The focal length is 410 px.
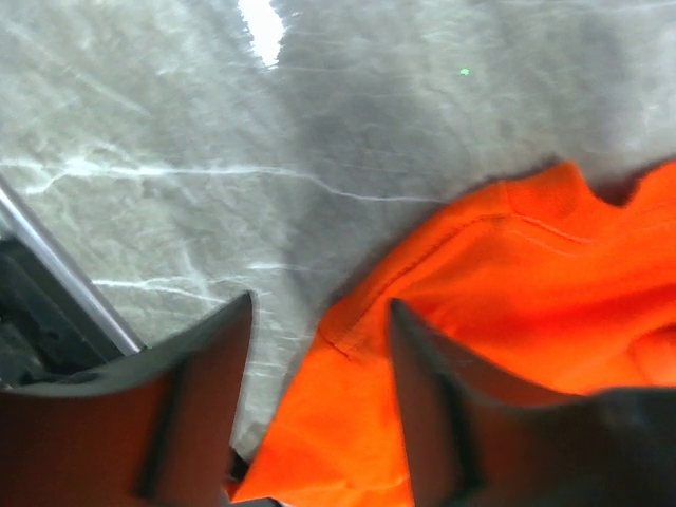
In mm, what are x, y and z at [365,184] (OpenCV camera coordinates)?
(11, -27, 155)

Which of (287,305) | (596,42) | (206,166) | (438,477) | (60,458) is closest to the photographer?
(60,458)

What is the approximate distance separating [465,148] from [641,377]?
0.459 feet

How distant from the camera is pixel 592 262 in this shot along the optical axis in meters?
0.159

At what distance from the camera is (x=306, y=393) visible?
0.693 ft

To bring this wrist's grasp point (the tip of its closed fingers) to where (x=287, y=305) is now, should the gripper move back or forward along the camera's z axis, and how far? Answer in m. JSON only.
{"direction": "forward", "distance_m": 0.043}

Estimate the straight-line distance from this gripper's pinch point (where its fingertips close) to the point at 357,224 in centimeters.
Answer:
3.7

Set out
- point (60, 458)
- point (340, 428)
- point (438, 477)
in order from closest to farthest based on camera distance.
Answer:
point (60, 458)
point (438, 477)
point (340, 428)

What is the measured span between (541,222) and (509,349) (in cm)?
6.9

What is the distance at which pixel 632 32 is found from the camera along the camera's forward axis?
121 millimetres

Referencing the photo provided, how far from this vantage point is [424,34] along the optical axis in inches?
4.95

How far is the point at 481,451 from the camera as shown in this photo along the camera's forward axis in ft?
0.186

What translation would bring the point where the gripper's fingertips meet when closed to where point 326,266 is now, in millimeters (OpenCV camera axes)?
(2, -13, 29)

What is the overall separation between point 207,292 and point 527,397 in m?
0.157

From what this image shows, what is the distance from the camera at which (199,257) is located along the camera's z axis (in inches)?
7.10

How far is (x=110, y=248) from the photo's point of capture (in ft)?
0.595

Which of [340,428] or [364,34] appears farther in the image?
[340,428]

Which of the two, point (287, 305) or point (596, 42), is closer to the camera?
point (596, 42)

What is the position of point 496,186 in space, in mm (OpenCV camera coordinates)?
(57, -25, 147)

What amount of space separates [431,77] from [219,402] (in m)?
0.117

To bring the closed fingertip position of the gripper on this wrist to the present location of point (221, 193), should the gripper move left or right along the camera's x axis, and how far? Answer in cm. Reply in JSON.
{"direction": "left", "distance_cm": 3.9}

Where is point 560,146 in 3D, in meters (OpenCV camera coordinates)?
(0.077, -0.038, 0.142)

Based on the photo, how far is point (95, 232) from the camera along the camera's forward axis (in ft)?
0.582

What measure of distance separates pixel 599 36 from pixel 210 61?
12.1cm

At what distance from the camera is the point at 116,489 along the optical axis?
66mm

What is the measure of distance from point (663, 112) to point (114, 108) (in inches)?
7.33

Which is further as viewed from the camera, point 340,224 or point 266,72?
point 340,224
